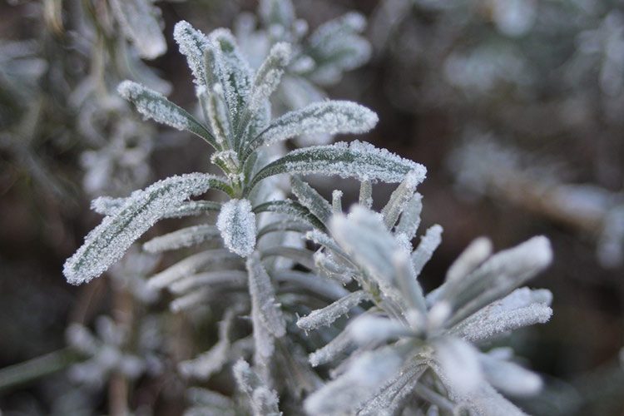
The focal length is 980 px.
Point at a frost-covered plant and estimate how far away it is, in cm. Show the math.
Pixel: (419, 320)
Edge pixels: (299, 318), (544, 320)
Size in the image = √((544 − 299)² + (320 − 318)²) = 245 px
True size ≈ 3.9 cm
Depth = focal length × true size / size in the image = 980 × 3.9 / 245 = 15.6 cm
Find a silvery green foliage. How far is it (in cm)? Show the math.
Pixel: (232, 149)
Edge pixels: (67, 261), (362, 106)
Size in the image = √((362 − 67)² + (261 − 106)²) = 333 px
True size ≈ 5.9 cm
Depth = focal length × true size / size in the image = 980 × 5.9 / 333 = 17.4 cm
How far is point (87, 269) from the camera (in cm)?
16.7
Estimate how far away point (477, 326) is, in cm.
16.8
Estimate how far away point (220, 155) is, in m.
0.174
